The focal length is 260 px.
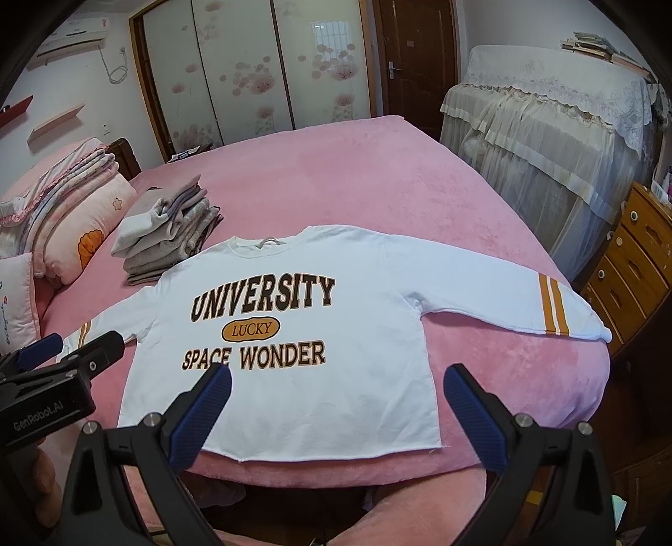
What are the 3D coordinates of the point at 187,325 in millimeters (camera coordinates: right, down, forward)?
(-267, 62, 402)

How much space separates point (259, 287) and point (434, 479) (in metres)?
0.41

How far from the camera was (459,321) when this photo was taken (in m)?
0.35

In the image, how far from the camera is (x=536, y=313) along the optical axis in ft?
1.04

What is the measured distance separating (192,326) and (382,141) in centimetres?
98.4

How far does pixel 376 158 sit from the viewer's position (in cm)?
80.0

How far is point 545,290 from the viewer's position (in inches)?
13.58

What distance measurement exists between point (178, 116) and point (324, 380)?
2.71 meters

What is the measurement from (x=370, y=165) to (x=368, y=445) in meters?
0.77

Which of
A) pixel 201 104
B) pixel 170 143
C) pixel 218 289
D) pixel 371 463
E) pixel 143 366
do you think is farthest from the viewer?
pixel 170 143

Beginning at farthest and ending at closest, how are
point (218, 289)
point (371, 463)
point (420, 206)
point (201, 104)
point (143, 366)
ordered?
point (201, 104)
point (420, 206)
point (218, 289)
point (143, 366)
point (371, 463)

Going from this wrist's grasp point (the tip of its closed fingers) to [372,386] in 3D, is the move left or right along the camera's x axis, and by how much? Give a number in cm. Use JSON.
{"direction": "right", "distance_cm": 4.3}

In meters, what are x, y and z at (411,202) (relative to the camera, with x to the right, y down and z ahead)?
(0.178, -0.212, 0.570)

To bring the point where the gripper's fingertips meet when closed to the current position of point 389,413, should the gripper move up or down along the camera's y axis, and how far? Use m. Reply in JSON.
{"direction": "down", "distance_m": 0.111}

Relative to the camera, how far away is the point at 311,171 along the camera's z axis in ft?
2.59

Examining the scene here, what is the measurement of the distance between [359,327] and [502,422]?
0.957 feet

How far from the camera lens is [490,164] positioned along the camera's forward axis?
1.10 m

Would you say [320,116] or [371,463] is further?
[320,116]

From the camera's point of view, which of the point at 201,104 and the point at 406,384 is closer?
the point at 406,384

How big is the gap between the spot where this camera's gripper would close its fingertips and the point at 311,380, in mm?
204

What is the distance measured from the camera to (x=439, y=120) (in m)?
2.33

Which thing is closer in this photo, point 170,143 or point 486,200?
point 486,200

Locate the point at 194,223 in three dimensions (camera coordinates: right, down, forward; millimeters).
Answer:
(-354, -167, 555)

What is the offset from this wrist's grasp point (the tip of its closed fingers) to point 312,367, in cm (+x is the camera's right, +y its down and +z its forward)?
(-3.4, 6.4, 19.7)

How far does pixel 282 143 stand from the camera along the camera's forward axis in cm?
114.8

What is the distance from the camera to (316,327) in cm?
36.8

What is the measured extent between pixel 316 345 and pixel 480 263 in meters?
0.32
